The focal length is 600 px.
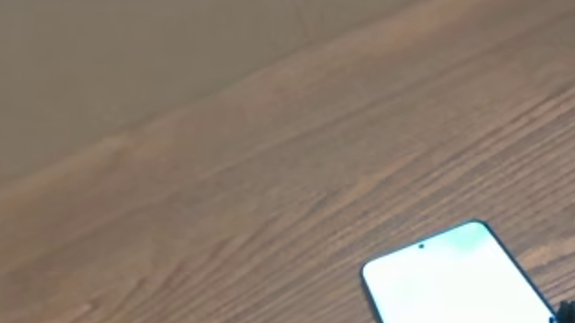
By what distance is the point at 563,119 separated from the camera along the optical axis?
40.0 cm

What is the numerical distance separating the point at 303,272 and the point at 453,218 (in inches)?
3.75

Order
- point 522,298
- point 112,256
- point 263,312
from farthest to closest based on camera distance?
1. point 112,256
2. point 263,312
3. point 522,298

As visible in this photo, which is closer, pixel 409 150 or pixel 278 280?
pixel 278 280

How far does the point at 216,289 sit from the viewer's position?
378 mm

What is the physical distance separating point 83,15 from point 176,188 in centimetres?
21.2

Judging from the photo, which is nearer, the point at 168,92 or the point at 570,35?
the point at 570,35

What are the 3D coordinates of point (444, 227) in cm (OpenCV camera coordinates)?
(9.2, 3.9, 35.6)

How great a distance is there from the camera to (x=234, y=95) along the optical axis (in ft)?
1.98

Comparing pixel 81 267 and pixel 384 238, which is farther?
pixel 81 267

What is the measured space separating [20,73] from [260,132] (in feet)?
0.84

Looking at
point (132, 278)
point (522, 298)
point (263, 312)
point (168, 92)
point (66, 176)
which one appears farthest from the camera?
point (168, 92)

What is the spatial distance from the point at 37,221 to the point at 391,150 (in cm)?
31.9

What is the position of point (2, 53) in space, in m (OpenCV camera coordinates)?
(-0.279, -0.105, 0.566)

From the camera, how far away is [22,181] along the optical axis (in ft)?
1.99

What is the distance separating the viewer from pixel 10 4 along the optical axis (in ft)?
1.80

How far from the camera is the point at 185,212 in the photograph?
0.46 metres

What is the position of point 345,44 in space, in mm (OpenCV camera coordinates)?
(60, -122, 613)

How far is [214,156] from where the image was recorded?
51.8cm

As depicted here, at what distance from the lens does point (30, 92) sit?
0.59m

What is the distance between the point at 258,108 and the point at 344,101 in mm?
90

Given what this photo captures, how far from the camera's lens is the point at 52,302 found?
16.68 inches

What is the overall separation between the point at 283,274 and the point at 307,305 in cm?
3.3
